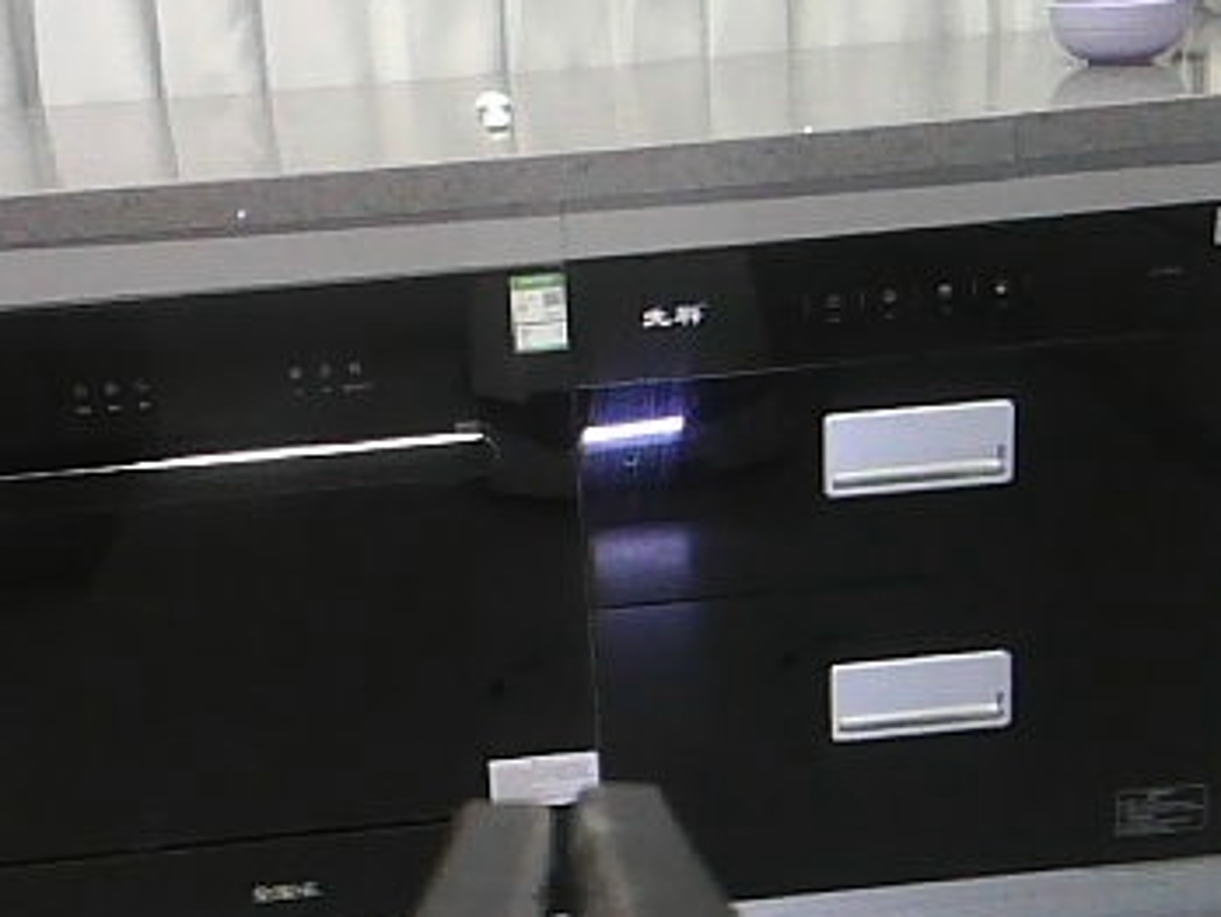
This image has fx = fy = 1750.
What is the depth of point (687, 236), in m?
1.431
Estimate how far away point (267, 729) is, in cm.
155.0
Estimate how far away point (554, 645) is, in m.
1.546
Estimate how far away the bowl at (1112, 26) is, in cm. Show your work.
True size ≈ 11.5 cm
Opposite edges: (1054, 26), (1187, 26)
Size in pixels = 1187 − 1054 = 133 px
Depth = focal length × true size ÷ size in pixels = 1750 × 11.5 ÷ 133 = 151.3 cm
